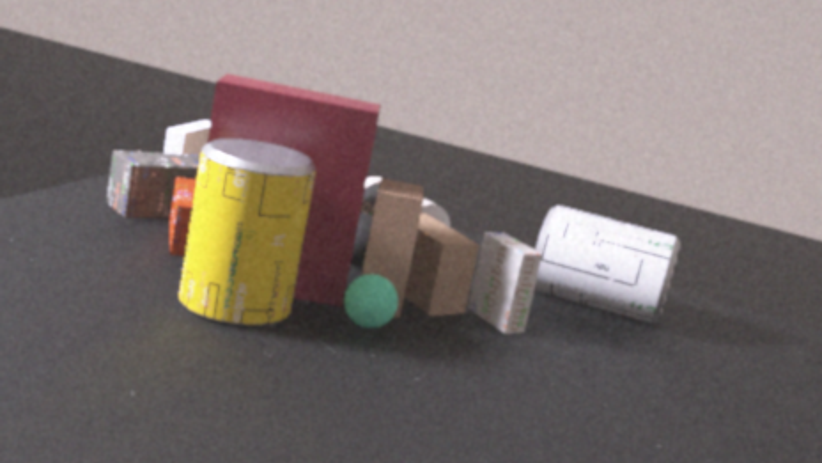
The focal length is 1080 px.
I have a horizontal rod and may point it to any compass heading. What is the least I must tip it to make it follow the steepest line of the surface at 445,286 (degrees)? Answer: 90°
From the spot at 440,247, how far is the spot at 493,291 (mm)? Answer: 55 mm
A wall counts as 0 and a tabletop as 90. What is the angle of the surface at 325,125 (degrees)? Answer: 0°
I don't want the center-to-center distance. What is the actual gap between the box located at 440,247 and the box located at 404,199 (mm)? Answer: 5 mm
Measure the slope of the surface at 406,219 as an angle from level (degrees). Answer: 90°
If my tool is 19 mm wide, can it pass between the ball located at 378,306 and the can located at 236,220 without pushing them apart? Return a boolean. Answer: True
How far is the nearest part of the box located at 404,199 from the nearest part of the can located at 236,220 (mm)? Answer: 54 mm
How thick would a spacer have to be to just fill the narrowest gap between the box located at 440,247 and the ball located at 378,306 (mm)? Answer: 45 mm
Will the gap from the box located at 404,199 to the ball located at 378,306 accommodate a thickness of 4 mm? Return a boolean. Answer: True
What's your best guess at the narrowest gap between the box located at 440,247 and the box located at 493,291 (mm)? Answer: 10 mm
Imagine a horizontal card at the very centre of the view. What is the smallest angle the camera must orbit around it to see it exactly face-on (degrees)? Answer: 75°
